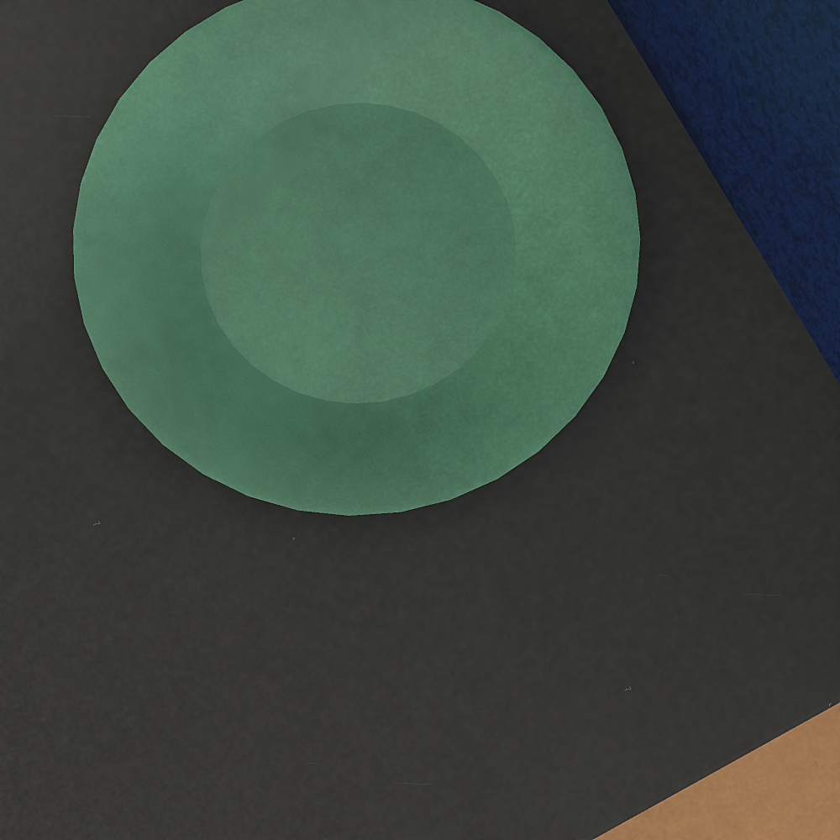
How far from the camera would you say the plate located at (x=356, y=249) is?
607 mm.
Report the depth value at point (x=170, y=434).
572 mm.
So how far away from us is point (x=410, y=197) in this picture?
612 mm.
